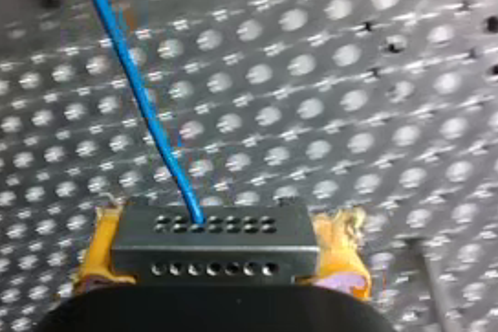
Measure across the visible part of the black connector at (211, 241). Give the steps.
Physical size ≈ 4.3 cm
Edge pixels: (112, 240), (315, 243)
Size in the image = √((315 − 112)² + (243 − 240)²) = 203 px
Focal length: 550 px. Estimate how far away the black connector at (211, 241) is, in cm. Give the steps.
Depth = focal length × physical size ÷ size in the image = 550 × 4.3 ÷ 203 = 11.7 cm
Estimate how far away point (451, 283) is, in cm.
26.7
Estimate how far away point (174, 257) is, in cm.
11.5
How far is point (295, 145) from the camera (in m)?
0.27
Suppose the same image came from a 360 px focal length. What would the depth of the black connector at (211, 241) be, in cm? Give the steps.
Depth = focal length × physical size ÷ size in the image = 360 × 4.3 ÷ 203 = 7.6 cm
